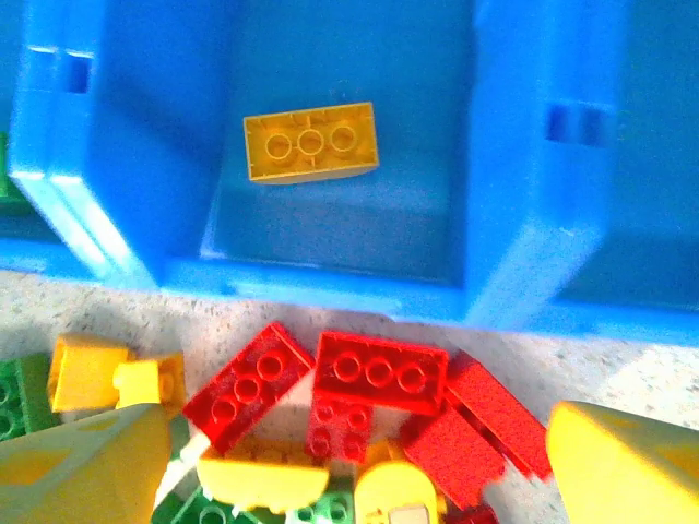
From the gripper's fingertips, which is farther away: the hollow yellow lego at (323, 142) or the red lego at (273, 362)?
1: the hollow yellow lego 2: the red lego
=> 1
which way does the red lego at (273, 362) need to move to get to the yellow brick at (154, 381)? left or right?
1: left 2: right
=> 1
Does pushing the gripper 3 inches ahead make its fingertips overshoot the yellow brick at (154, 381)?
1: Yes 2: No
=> 2
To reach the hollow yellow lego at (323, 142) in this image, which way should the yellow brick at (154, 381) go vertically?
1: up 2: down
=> 1
